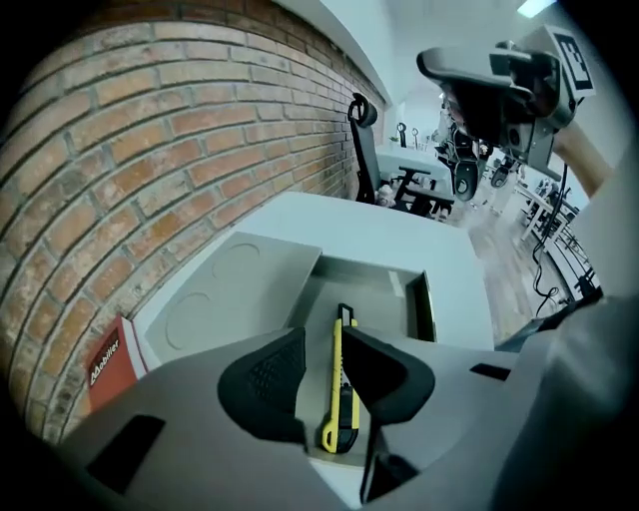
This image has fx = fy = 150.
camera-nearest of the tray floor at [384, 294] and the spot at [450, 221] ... the tray floor at [384, 294]
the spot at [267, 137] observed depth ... 36.6cm
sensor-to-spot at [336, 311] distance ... 19.8cm
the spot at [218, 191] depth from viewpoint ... 30.5cm
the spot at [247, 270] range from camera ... 19.7cm
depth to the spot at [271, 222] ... 37.3cm
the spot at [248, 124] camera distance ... 29.8cm
